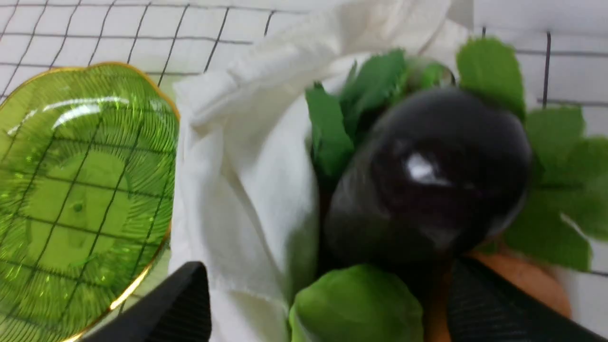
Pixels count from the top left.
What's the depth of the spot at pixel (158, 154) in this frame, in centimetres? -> 38.1 cm
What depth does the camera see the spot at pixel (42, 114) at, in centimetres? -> 42.4 cm
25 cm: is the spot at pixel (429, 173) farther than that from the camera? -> no
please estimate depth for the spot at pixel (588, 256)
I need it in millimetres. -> 124 mm
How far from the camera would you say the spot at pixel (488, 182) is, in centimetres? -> 10.2 cm
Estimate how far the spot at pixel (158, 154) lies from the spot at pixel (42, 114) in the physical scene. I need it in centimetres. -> 14.2 cm
